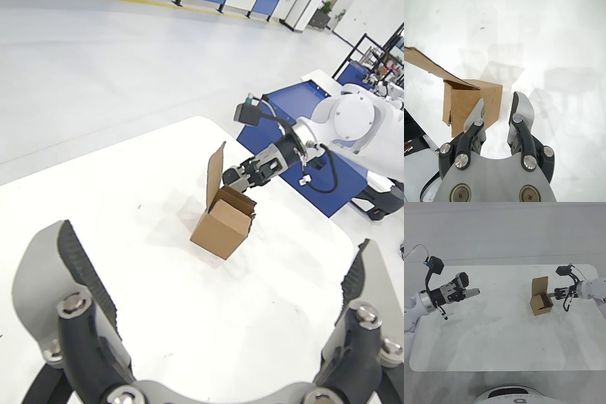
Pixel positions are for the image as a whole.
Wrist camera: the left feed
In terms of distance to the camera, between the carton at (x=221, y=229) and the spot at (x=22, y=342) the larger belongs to the carton at (x=221, y=229).
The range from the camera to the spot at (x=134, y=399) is 5.5 cm.
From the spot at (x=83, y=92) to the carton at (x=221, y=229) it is 183.1 cm.
